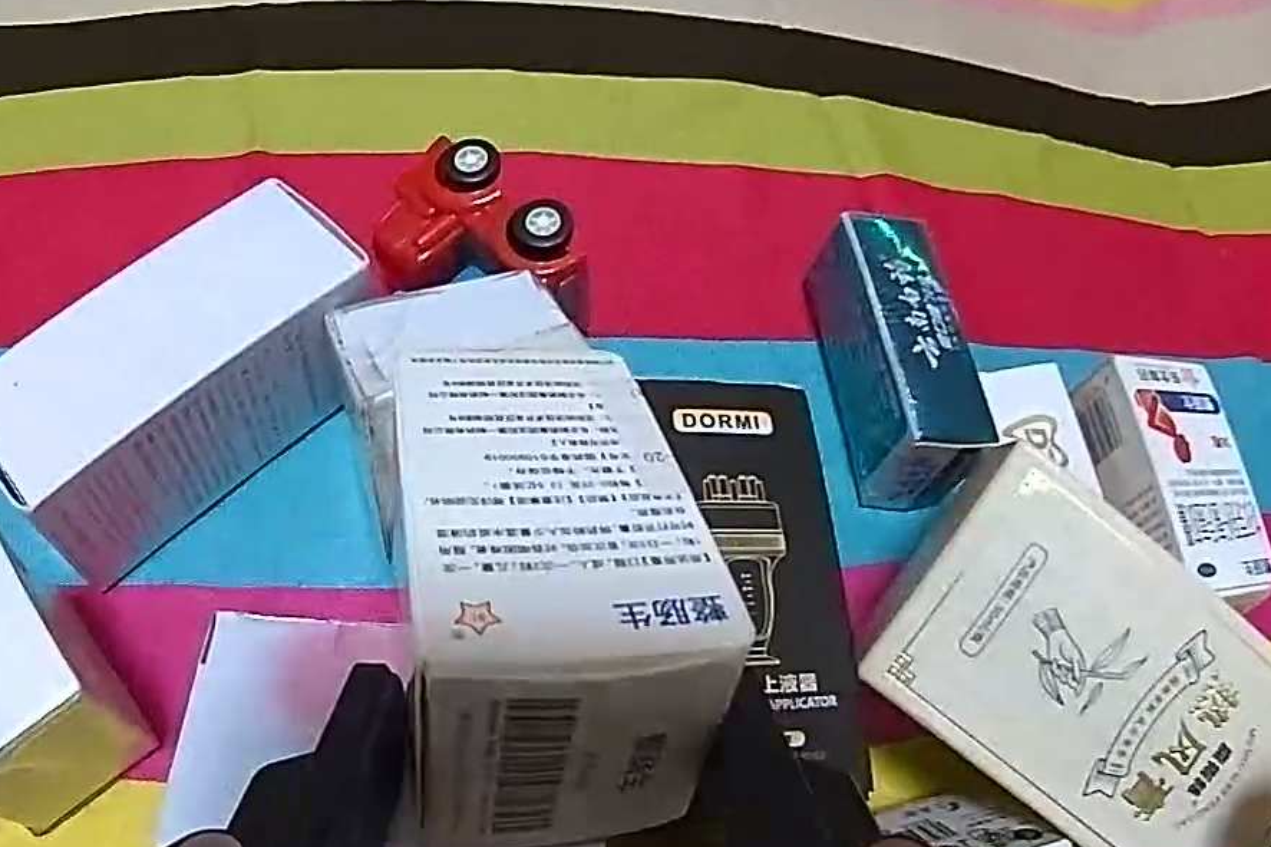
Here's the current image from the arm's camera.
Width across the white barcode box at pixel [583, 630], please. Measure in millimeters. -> 39
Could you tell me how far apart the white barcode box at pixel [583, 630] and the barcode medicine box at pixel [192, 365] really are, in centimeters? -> 9.7
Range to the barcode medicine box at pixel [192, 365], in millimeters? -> 154
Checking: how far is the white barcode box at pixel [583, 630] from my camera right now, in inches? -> 3.8
